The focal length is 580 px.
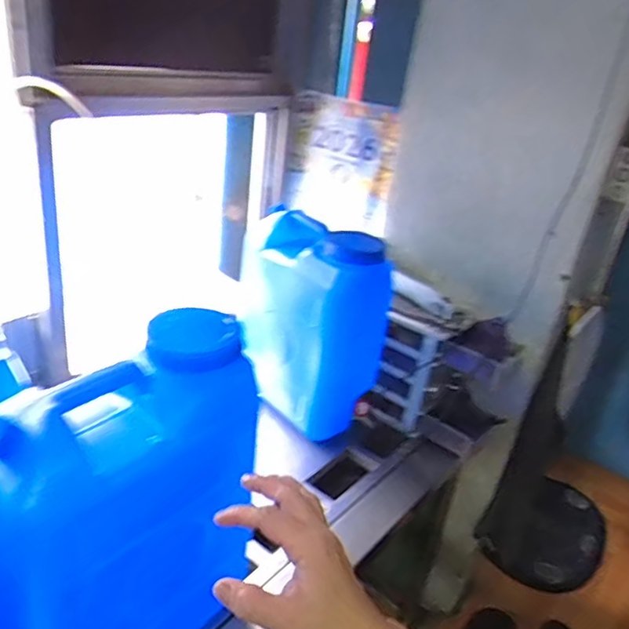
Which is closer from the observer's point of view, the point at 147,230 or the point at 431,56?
the point at 431,56

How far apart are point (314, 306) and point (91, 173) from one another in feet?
4.443

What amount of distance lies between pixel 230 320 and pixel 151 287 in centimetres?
161.0

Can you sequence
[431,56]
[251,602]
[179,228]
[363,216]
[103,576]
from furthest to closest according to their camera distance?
[179,228] > [363,216] > [431,56] > [103,576] > [251,602]

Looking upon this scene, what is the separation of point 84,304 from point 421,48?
1637mm

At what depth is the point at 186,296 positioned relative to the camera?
2218 millimetres

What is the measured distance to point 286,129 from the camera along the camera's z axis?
1555 millimetres

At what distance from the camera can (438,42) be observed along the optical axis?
3.985 feet

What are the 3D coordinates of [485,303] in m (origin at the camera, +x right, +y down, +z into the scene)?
(0.402, -0.025, 1.375)

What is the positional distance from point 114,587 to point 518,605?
1593 mm

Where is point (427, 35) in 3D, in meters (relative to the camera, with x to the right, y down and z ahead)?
(0.241, -0.596, 1.247)

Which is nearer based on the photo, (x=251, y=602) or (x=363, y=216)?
(x=251, y=602)

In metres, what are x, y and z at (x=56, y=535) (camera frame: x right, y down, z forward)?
(-0.267, 0.228, 0.602)

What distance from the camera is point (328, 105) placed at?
1482mm

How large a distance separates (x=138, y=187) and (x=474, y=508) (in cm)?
155.1

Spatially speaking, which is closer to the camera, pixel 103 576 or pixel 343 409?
pixel 103 576

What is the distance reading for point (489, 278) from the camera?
53.91 inches

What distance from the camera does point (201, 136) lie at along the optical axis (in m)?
1.954

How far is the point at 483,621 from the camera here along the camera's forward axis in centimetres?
179.9

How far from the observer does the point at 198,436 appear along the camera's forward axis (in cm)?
68.6

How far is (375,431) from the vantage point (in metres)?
1.413

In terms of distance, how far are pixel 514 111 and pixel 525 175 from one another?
0.121 meters

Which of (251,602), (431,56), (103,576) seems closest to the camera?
(251,602)
